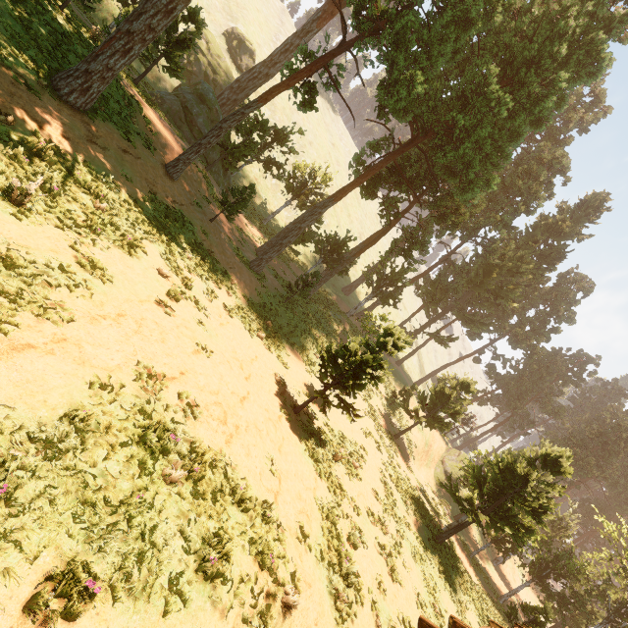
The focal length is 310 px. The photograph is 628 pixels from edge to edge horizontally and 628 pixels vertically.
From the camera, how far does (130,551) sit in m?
4.36

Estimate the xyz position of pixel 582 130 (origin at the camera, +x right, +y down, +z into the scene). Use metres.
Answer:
(36.43, -24.98, 42.62)

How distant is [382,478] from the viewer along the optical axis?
18.1 metres

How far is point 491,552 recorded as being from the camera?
40.4 meters

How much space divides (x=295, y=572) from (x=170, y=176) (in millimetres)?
18388

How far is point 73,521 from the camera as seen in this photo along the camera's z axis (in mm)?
4168

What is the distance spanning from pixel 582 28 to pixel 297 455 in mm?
27120

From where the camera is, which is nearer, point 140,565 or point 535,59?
point 140,565

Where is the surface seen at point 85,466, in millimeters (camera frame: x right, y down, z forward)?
(-3460, 2314, 4762)

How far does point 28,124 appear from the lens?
9.67 metres

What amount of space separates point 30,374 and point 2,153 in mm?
7056

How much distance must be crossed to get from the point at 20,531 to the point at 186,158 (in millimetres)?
17640

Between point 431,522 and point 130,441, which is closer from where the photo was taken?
point 130,441

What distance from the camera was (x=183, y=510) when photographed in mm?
5520

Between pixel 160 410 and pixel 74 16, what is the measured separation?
904 inches

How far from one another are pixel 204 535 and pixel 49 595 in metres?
2.48

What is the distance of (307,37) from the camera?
2716 cm

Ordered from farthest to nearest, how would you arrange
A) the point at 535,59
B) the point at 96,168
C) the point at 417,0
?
the point at 535,59
the point at 417,0
the point at 96,168

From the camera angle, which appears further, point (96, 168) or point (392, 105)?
point (392, 105)

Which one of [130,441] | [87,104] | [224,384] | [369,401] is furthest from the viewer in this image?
[369,401]

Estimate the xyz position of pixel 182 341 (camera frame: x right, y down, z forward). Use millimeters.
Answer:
(-3947, 836, 9391)

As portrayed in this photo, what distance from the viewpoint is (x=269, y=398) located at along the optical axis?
513 inches

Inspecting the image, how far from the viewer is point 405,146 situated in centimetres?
2195
